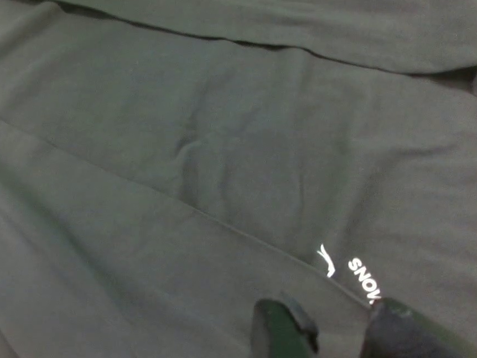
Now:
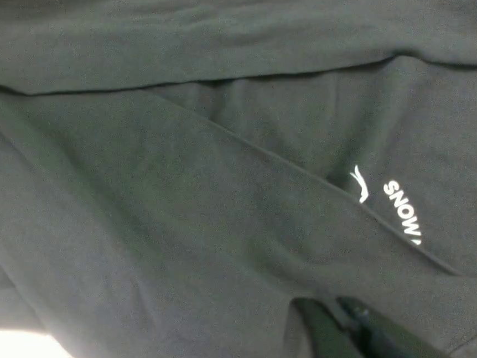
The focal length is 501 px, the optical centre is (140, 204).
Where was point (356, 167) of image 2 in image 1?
[321, 247]
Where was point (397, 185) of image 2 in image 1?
[360, 261]
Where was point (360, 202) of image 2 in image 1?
[328, 276]
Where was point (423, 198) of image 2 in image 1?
[383, 273]
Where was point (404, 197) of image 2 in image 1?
[367, 273]
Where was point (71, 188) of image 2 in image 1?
[72, 268]
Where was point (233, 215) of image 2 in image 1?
[218, 290]
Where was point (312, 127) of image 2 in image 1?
[282, 212]
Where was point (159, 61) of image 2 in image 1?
[149, 159]
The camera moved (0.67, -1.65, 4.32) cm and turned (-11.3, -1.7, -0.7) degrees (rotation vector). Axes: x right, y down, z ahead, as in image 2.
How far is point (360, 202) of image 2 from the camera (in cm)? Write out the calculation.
Match in image 1: (328, 276)
Lens distortion: small
Corrected for the turn = (328, 276) rotated by (11.3, 1.7, 0.7) degrees = (343, 179)
Disparity in y = 179 - 202 = -23 px
Pixels from centre = 179 - 204 = -25 px
Depth = (focal length * move down - pixels from centre * move ahead) / disparity = (501 * (-1.65) - (-25) * 4.32) / (-23) = (-826.65 - (-108)) / (-23) = -718.65 / (-23) = 31.2 cm
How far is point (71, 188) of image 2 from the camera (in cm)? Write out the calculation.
Match in image 1: (72, 268)
Lens distortion: small
Corrected for the turn = (72, 268) rotated by (11.3, 1.7, 0.7) degrees = (87, 168)
Disparity in y = 168 - 188 = -20 px
Pixels from centre = 168 - 204 = -36 px
Depth = (focal length * move down - pixels from centre * move ahead) / disparity = (501 * (-1.65) - (-36) * 4.32) / (-20) = (-826.65 - (-155.52)) / (-20) = -671.13 / (-20) = 33.6 cm
